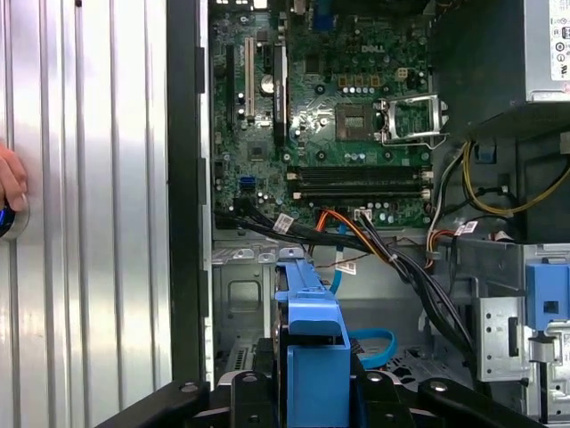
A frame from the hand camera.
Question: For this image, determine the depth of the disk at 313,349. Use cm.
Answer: 11.8 centimetres or so.

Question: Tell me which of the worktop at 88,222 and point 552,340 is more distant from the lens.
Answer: The worktop at 88,222 is further.

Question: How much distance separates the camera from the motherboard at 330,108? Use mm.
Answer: 395 millimetres.

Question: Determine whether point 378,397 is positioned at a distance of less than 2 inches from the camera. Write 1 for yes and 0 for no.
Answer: 0

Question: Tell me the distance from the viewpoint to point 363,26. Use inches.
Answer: The camera is 15.6 inches from point 363,26.

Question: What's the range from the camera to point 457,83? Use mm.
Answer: Looks like 354 millimetres.

